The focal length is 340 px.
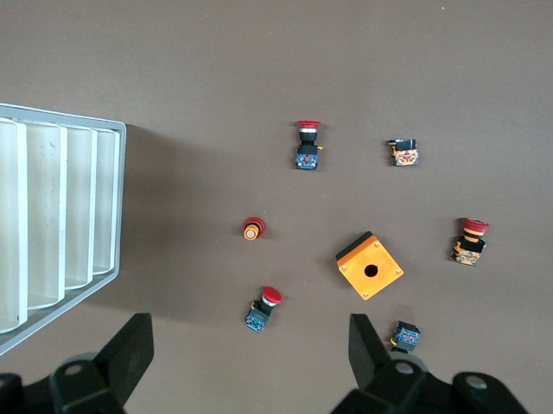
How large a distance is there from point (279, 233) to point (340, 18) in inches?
14.48

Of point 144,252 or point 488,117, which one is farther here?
point 144,252

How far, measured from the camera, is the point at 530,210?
0.564 m

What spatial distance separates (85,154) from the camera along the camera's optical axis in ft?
1.652

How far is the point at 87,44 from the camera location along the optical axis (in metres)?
0.565

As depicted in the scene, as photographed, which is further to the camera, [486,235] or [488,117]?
[486,235]

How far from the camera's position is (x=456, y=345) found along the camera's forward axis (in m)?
0.617

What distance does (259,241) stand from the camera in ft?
1.990

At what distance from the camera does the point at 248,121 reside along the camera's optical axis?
569 millimetres

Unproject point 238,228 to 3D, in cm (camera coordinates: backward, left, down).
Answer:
(-60.5, 7.4, 3.1)

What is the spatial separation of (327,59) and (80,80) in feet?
1.392

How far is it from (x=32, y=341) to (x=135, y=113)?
517 mm

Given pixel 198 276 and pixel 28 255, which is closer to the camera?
pixel 28 255

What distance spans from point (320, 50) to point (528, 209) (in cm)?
44.0

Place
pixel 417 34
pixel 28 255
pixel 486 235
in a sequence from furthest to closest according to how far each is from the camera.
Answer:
pixel 486 235 > pixel 417 34 > pixel 28 255

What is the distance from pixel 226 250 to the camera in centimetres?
61.4

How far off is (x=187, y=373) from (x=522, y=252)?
26.19 inches

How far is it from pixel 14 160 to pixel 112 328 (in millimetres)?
403

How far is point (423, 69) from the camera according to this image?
535 millimetres

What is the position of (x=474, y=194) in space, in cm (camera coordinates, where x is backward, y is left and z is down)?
(-56.5, -33.3, -2.8)

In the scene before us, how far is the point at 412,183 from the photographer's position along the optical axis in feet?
1.867

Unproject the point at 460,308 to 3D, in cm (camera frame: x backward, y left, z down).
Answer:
(-60.4, -32.9, 17.7)

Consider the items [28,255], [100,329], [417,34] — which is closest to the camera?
[28,255]
